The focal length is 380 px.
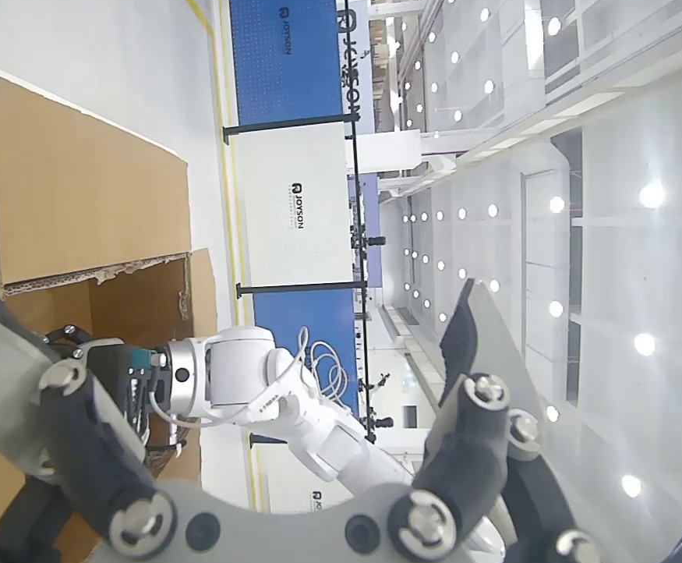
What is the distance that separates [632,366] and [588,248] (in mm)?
1364

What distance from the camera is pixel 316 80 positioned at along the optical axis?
2.95 meters

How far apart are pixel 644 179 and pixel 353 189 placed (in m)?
3.01

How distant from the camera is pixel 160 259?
1.260ft

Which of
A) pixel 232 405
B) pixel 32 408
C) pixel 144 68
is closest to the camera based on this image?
pixel 32 408

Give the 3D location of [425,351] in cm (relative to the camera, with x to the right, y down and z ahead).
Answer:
(148.7, 124.4, 699.2)

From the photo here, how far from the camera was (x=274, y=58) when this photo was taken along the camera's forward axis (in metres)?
2.94

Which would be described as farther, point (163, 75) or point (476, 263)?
point (476, 263)

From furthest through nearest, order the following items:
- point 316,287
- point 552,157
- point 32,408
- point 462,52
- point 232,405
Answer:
point 462,52 > point 552,157 > point 316,287 > point 232,405 > point 32,408

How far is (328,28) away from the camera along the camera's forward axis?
9.455ft

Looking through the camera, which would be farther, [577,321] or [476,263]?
[476,263]

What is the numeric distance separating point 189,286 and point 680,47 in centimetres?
451.0

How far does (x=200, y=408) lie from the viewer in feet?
1.16

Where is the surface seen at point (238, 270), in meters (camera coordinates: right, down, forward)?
(-0.918, -0.093, 3.292)

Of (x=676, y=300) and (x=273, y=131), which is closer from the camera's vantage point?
(x=273, y=131)

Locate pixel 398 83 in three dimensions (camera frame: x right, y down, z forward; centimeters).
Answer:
(105.8, -360.1, 684.6)

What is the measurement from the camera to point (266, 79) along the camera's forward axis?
2.97m

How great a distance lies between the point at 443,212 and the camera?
23.569 ft

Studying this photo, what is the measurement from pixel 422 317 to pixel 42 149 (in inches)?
299.27

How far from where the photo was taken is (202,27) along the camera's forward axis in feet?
8.49

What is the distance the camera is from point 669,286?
3.90m

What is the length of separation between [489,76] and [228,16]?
404.5 cm

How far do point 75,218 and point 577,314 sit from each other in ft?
18.56
